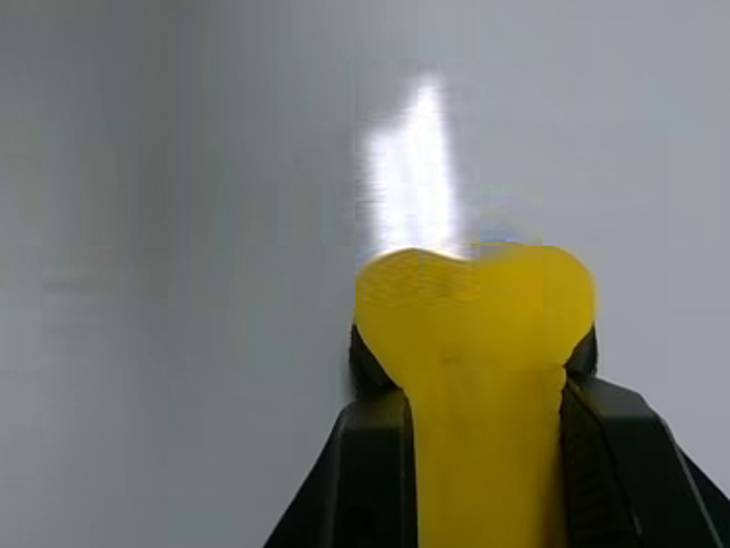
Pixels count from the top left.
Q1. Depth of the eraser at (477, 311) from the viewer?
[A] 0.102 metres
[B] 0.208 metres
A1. A

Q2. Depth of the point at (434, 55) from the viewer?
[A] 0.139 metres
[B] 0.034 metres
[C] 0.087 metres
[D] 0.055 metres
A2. A

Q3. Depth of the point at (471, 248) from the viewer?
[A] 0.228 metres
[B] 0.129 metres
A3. B

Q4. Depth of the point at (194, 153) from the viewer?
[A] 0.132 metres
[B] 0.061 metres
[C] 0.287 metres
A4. A

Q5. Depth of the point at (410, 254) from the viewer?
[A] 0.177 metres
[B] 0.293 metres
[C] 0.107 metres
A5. C

